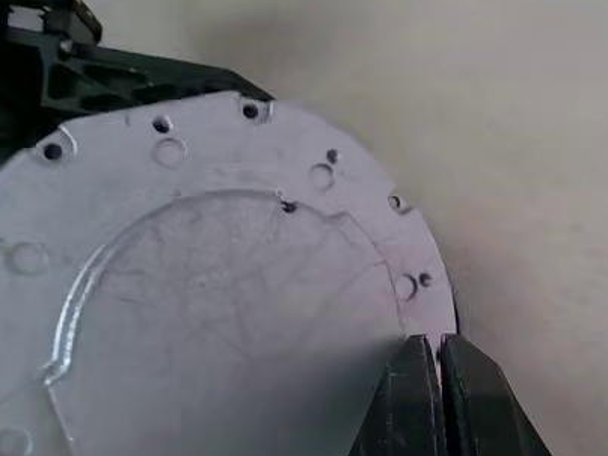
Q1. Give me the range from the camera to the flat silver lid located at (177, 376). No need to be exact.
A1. Around 9 cm

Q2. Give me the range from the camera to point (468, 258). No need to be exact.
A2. Around 16 cm

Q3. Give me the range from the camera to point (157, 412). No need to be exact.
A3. Around 9 cm

